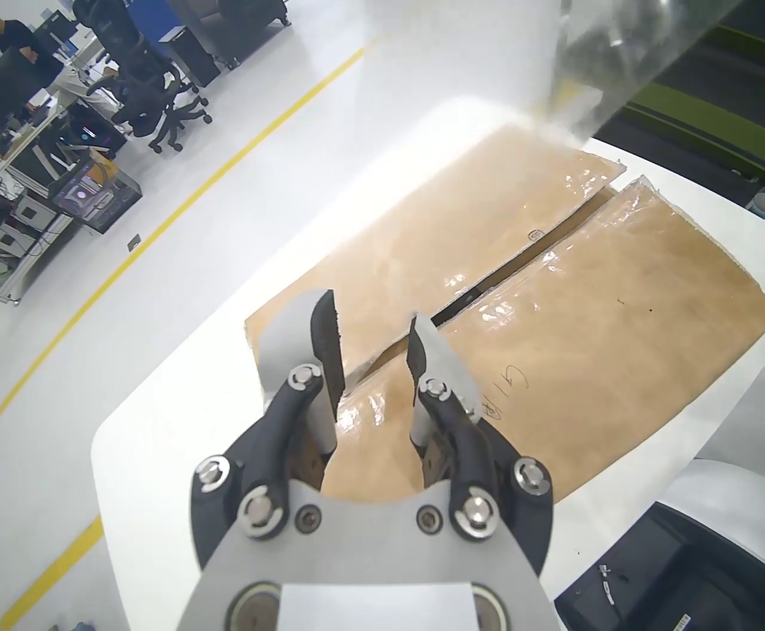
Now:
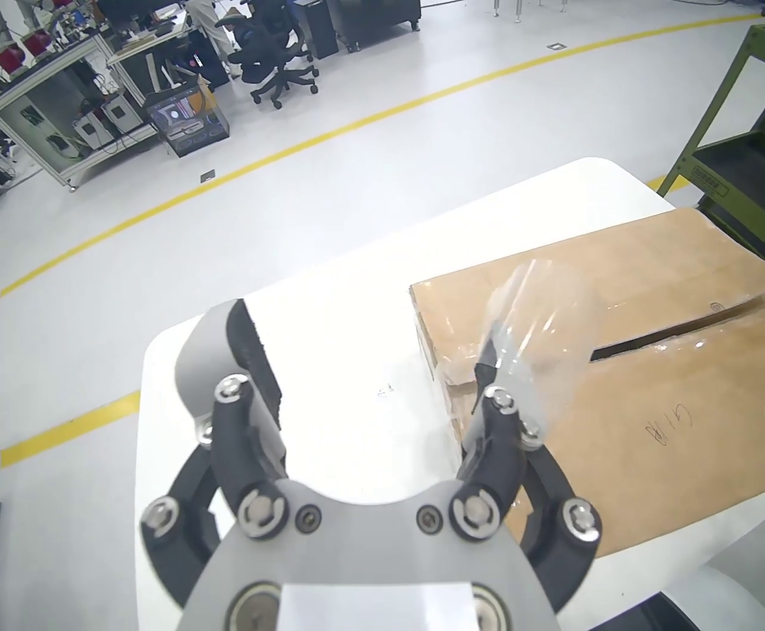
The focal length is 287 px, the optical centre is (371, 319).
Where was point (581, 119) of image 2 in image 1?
[468, 55]
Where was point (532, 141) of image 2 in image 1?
[428, 95]
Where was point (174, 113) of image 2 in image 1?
[81, 194]
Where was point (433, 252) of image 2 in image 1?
[318, 256]
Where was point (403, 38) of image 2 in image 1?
[278, 37]
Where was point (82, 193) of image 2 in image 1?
[26, 304]
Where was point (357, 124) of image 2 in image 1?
[259, 138]
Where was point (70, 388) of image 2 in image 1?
[77, 495]
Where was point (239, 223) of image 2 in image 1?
[178, 278]
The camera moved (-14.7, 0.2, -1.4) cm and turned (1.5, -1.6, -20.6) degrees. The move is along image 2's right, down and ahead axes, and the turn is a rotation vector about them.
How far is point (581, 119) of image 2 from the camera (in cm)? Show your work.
Same point in image 1: (468, 55)
Lens distortion: too large to triangulate
Depth by eye ~ 161.5 cm
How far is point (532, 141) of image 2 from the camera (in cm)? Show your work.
Same point in image 1: (428, 95)
Lens distortion: too large to triangulate
Depth by eye ~ 157.7 cm
